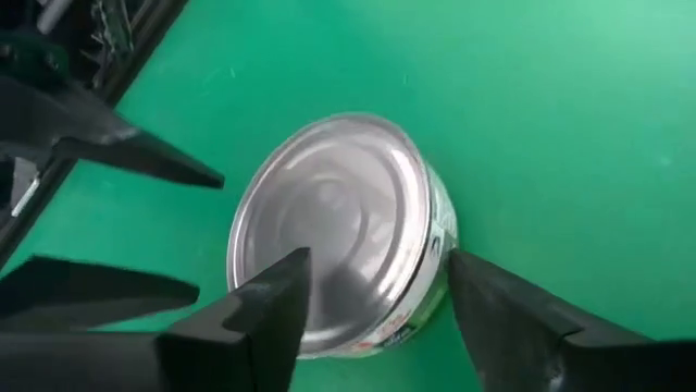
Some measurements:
From the hand's current position, the tin @ (325, 222) is to the left.
The tin @ (325, 222) has a depth from the camera of 5 inches.
